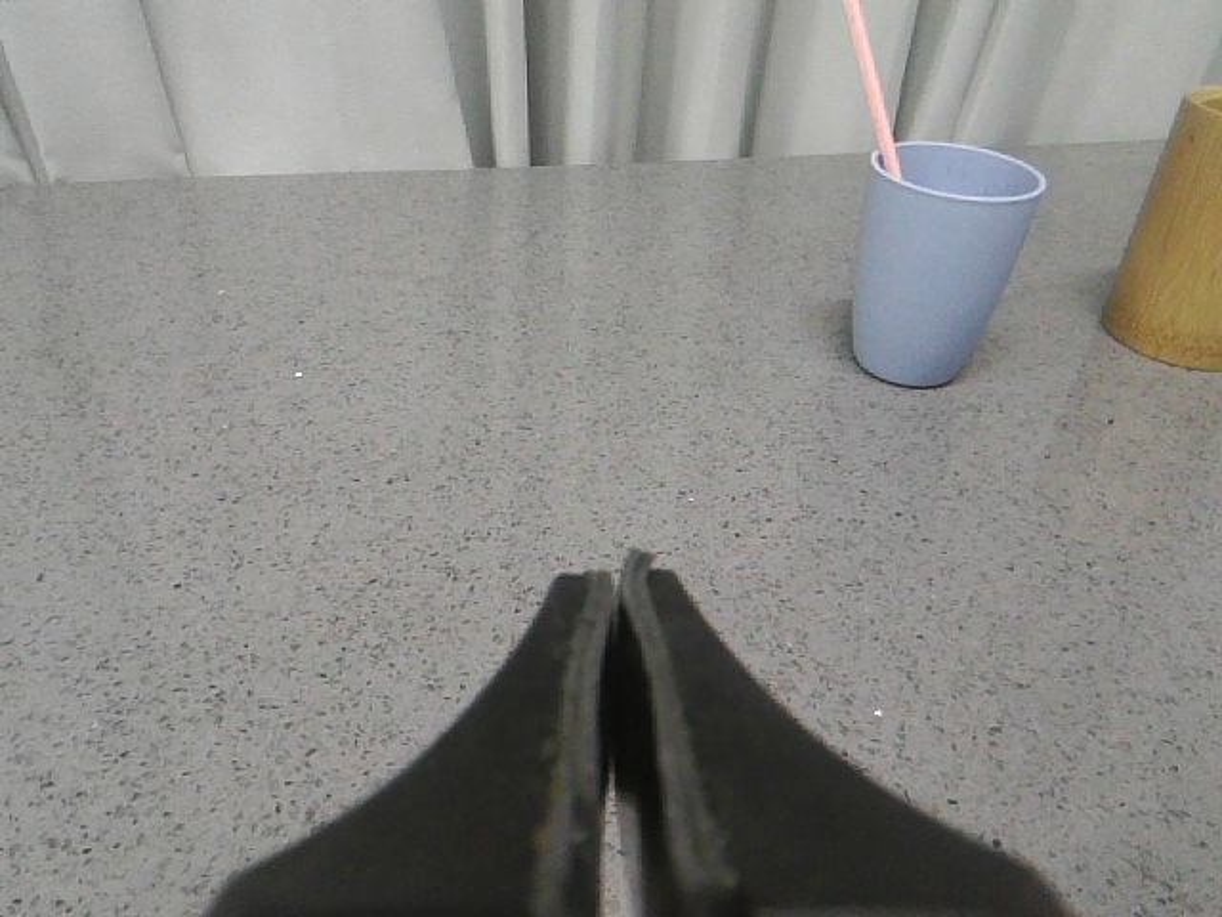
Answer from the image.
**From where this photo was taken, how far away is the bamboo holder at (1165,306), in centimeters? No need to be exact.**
It's about 50cm away.

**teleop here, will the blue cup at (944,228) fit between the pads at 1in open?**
no

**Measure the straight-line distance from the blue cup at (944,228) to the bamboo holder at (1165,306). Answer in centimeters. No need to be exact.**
My estimate is 17cm.

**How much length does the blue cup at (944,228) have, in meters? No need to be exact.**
0.12m end to end.

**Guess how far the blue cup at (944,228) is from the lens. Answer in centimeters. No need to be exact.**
It's 42cm away.

